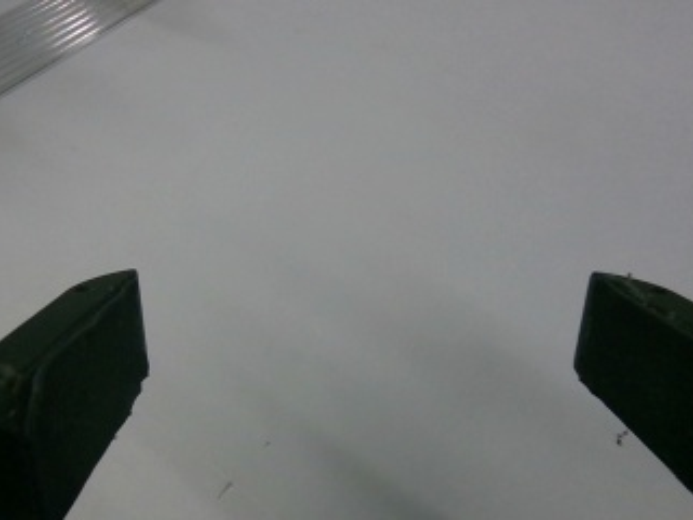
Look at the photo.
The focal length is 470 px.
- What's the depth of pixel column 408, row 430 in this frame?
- Somewhere near 162 mm.
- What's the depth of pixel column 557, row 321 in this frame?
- Somewhere near 183 mm.
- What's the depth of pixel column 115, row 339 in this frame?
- Somewhere near 73 mm.
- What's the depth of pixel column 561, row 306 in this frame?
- Somewhere near 187 mm.
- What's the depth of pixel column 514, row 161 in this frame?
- Somewhere near 232 mm.
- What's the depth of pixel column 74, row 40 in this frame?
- Somewhere near 315 mm.
